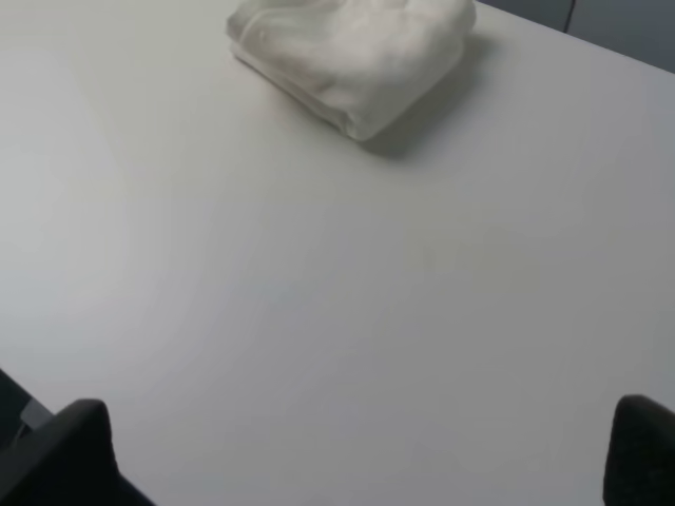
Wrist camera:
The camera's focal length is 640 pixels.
Would point column 209, row 192 be farther from the viewpoint than point column 508, row 69?
(A) Yes
(B) No
Answer: (B)
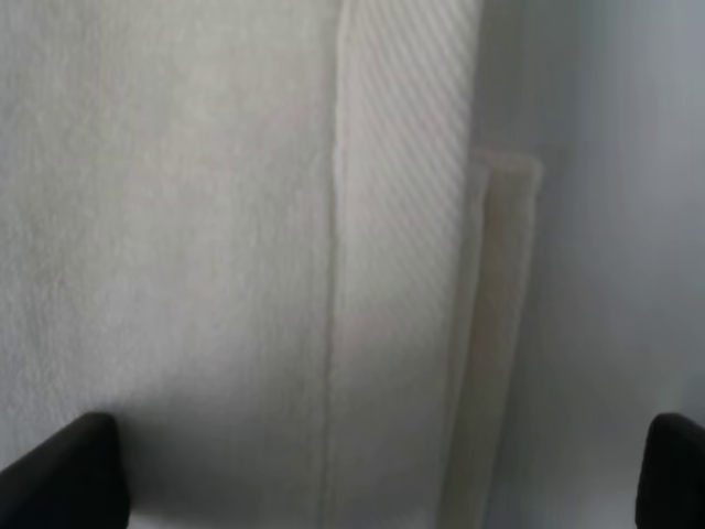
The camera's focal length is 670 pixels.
Would point column 562, row 420 be farther from the viewpoint than point column 79, row 74?
(A) No
(B) Yes
Answer: (B)
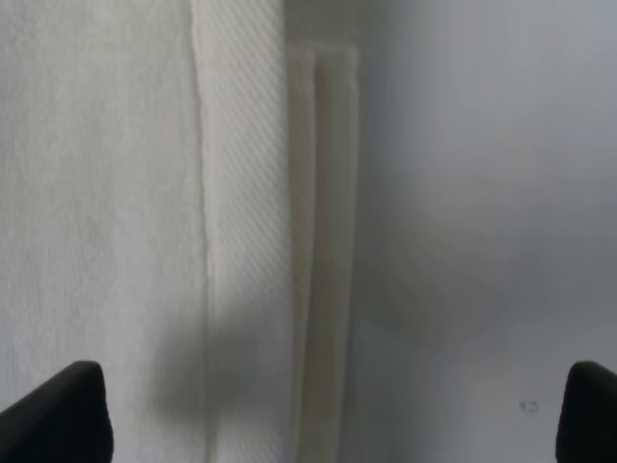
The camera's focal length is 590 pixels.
Would point column 312, row 307 be farther from the viewpoint than point column 247, row 115?
(A) Yes
(B) No
Answer: (A)
